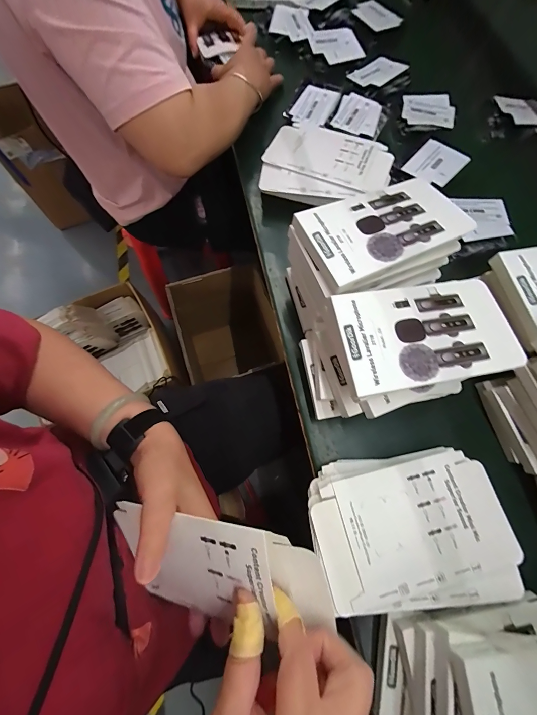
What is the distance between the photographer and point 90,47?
0.34m

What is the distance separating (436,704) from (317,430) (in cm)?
25.4

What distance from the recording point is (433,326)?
0.28 meters

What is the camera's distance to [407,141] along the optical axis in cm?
51.9

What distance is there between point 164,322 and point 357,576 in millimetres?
1071

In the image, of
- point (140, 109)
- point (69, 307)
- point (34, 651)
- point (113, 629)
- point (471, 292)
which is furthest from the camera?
point (69, 307)

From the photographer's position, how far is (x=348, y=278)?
29.1 cm

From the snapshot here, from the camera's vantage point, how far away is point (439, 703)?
24.8 centimetres

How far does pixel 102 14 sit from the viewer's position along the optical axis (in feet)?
1.06

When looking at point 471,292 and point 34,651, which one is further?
point 471,292

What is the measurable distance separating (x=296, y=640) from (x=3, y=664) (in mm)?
160

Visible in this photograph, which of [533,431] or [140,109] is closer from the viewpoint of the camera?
[533,431]

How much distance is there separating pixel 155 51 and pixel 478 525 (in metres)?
0.65

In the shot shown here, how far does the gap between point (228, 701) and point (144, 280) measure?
142.3 cm

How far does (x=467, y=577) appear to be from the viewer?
291mm

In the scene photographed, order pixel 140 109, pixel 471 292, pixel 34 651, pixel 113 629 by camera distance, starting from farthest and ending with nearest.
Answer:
pixel 140 109
pixel 471 292
pixel 113 629
pixel 34 651

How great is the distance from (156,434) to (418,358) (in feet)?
0.84

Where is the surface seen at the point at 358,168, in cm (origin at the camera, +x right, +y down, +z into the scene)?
(14.2, -29.9, 46.7)

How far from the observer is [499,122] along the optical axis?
54.4 centimetres

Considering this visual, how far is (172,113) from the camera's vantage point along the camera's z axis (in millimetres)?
397

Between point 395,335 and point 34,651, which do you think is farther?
point 395,335

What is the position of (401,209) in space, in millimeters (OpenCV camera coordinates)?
(146, -162, 322)

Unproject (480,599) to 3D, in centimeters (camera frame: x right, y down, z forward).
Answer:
(20.5, 23.5, 28.5)
